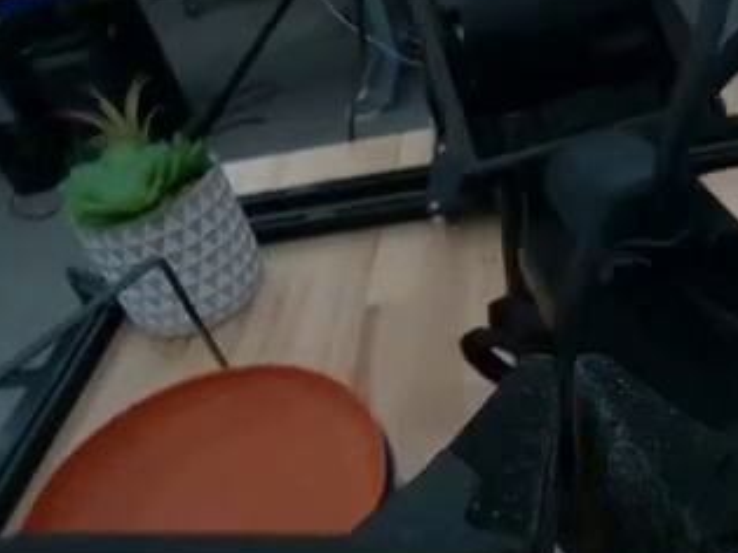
the orange plate @ x=214, y=451 distance to camera: 48.7 cm
point-to-point distance the spot at pixel x=111, y=17–the orange plate @ x=214, y=451: 283.3 cm
lens-to-spot at pixel x=15, y=188 distance: 326.0 cm
depth to the spot at pixel x=547, y=469: 7.0 cm
the spot at pixel x=111, y=17 camera depth: 297.7 cm
distance the spot at pixel x=15, y=188 to the spot at pixel x=451, y=41: 335.2 cm
viewer distance to the spot at pixel x=99, y=33: 290.6 cm
